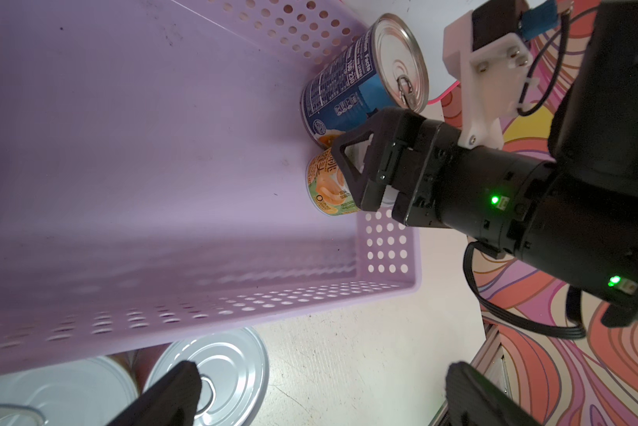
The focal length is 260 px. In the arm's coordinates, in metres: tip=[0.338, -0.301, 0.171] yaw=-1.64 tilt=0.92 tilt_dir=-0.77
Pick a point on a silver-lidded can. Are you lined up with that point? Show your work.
Silver-lidded can: at (226, 379)
Where the gripper would land, going straight down: (226, 336)
Offset right in the image: about 0.002 m
Offset up in the image: about -0.025 m
Image right, in the arm's axes = (cos(yaw), sin(yaw)) = (cos(-1.64), sin(-1.64)) = (-0.069, -0.998)
Image up, in the arm's axes = (-sin(yaw), cos(yaw)) = (0.998, -0.069)
Move = offset right * image right + offset up * image up = 0.002 * (-0.069, -0.998) + (-0.025) * (0.998, -0.069) = (-0.025, 0.000) m
Goal = tip + move = (0.338, -0.301) + (-0.025, 0.000) = (0.313, -0.301) m
Distance to move = sqrt((-0.025)^2 + 0.000^2) = 0.025 m
Lined up (within 0.02 m)? 0.025 >= 0.02, so no
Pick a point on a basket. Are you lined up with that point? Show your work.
Basket: at (391, 288)
Where the gripper would land, going straight down: (226, 336)
Offset right in the image: about 0.159 m
Offset up in the image: about 0.025 m
Image right, in the arm's axes = (cos(yaw), sin(yaw)) = (cos(-1.64), sin(-1.64)) = (-0.069, -0.998)
Image up, in the arm's axes = (-sin(yaw), cos(yaw)) = (0.998, -0.069)
Move = offset right * image right + offset up * image up = 0.159 * (-0.069, -0.998) + 0.025 * (0.998, -0.069) = (0.014, -0.160) m
Goal = tip + move = (0.338, -0.301) + (0.014, -0.160) = (0.352, -0.461) m
Distance to move = sqrt(0.014^2 + (-0.160)^2) = 0.161 m
Lined up (within 0.02 m)? 0.161 >= 0.02, so no
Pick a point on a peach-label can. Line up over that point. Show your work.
Peach-label can: at (325, 189)
Where the gripper would land, going straight down: (226, 336)
Offset right in the image: about 0.107 m
Offset up in the image: about 0.121 m
Image right, in the arm's axes = (cos(yaw), sin(yaw)) = (cos(-1.64), sin(-1.64)) = (-0.069, -0.998)
Image up, in the arm's axes = (-sin(yaw), cos(yaw)) = (0.998, -0.069)
Move = offset right * image right + offset up * image up = 0.107 * (-0.069, -0.998) + 0.121 * (0.998, -0.069) = (0.113, -0.115) m
Goal = tip + move = (0.338, -0.301) + (0.113, -0.115) = (0.451, -0.416) m
Distance to move = sqrt(0.113^2 + (-0.115)^2) = 0.161 m
Lined up to begin with (within 0.02 m)? 0.161 >= 0.02, so no
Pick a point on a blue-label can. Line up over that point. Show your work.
Blue-label can: at (351, 91)
Where the gripper would land, going straight down: (226, 336)
Offset right in the image: about 0.098 m
Offset up in the image: about 0.196 m
Image right, in the arm's axes = (cos(yaw), sin(yaw)) = (cos(-1.64), sin(-1.64)) = (-0.069, -0.998)
Image up, in the arm's axes = (-sin(yaw), cos(yaw)) = (0.998, -0.069)
Move = offset right * image right + offset up * image up = 0.098 * (-0.069, -0.998) + 0.196 * (0.998, -0.069) = (0.189, -0.111) m
Goal = tip + move = (0.338, -0.301) + (0.189, -0.111) = (0.527, -0.412) m
Distance to move = sqrt(0.189^2 + (-0.111)^2) = 0.219 m
Lined up to begin with (within 0.02 m)? 0.219 >= 0.02, so no
